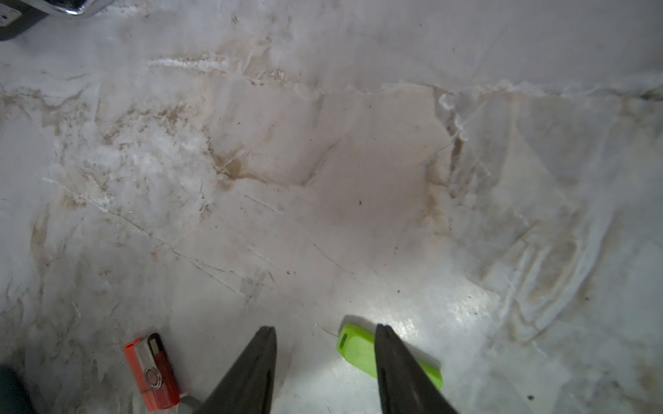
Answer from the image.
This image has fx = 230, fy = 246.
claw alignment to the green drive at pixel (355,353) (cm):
right by 2; down by 5
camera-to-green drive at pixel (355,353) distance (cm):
14
